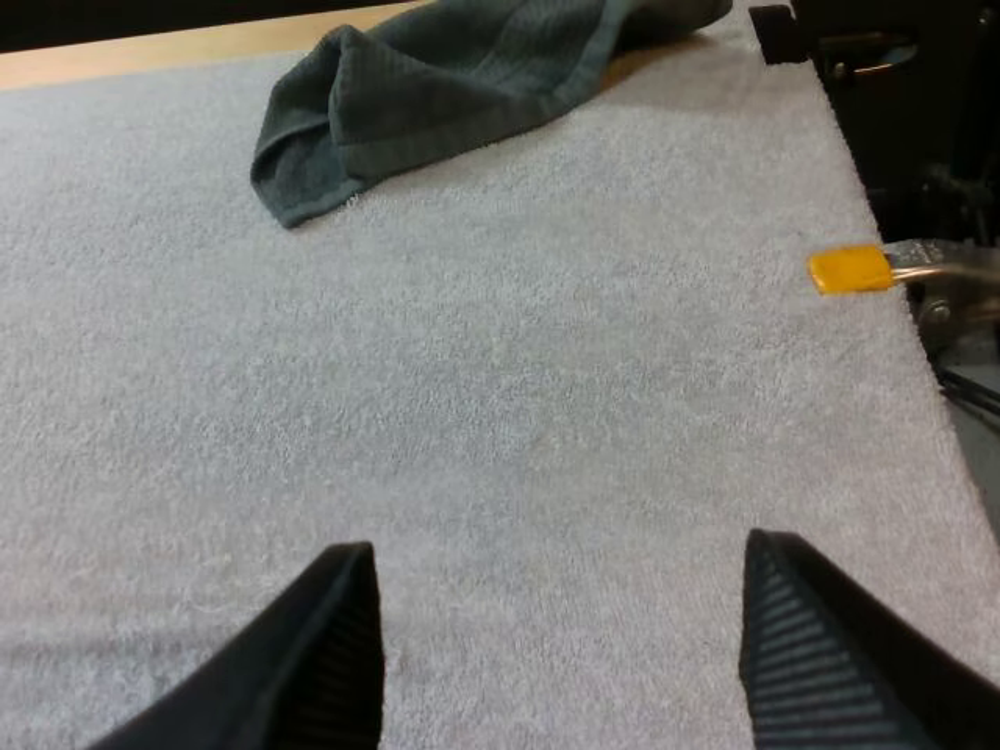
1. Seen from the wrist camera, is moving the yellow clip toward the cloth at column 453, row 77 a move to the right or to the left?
left
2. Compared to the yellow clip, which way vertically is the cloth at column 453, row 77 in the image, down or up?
up
